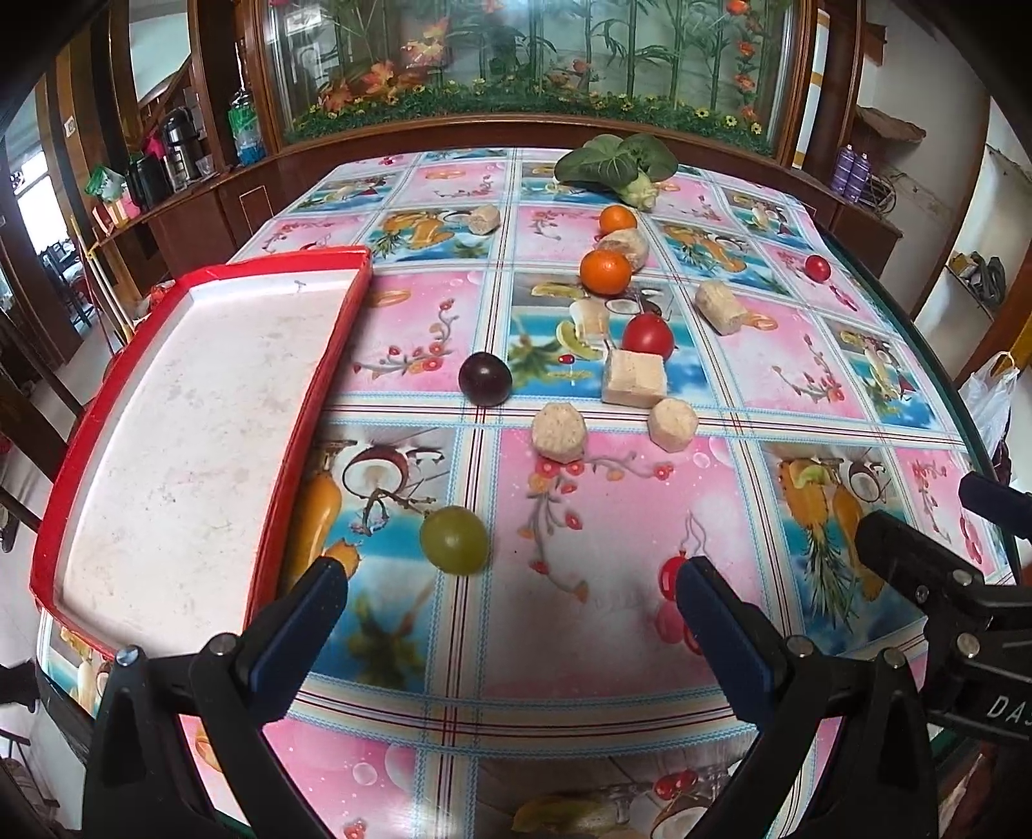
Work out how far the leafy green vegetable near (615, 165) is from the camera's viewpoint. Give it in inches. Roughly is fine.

It's about 14 inches away.

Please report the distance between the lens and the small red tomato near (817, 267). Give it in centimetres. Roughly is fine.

About 30 centimetres.

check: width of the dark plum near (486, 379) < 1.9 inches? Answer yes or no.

Yes

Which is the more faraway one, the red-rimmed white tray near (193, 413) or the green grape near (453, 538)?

Looks like the red-rimmed white tray.

